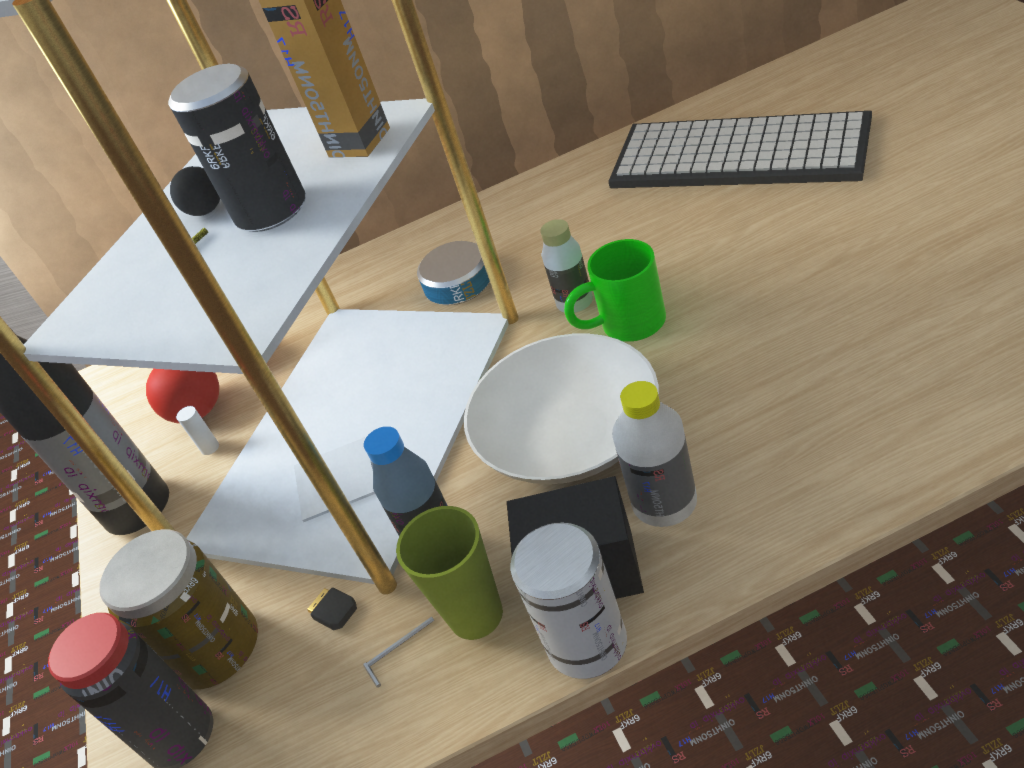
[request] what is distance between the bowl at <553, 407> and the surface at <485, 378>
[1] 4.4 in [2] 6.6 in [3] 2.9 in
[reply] [3] 2.9 in
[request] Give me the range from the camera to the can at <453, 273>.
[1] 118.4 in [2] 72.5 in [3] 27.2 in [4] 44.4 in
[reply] [4] 44.4 in
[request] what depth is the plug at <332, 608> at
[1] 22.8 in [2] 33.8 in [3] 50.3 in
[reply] [2] 33.8 in
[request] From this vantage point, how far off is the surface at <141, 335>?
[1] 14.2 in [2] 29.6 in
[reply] [2] 29.6 in
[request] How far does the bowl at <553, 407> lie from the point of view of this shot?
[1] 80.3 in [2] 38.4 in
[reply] [2] 38.4 in
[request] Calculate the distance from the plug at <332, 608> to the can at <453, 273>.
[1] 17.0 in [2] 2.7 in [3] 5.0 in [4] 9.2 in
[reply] [1] 17.0 in
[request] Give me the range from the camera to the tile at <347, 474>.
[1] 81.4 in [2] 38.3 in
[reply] [2] 38.3 in
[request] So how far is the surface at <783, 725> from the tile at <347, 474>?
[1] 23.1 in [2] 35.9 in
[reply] [2] 35.9 in
